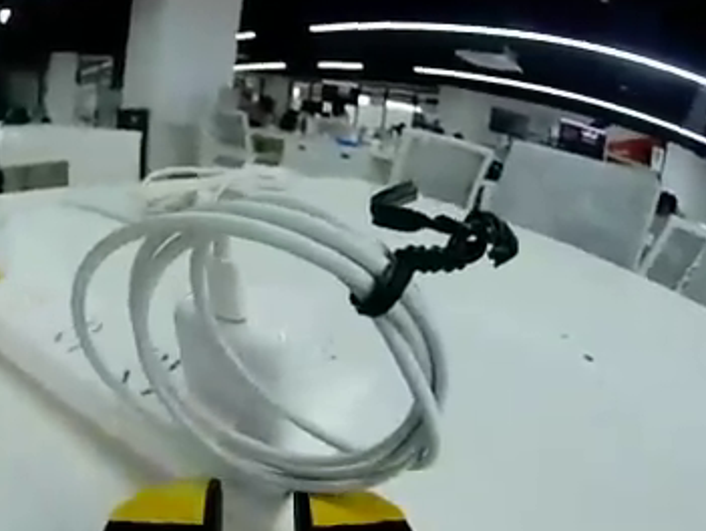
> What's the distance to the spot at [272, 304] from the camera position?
~0.3 meters
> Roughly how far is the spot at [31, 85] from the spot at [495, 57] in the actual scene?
~5.4 meters
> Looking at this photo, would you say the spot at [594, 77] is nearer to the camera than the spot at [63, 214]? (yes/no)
no
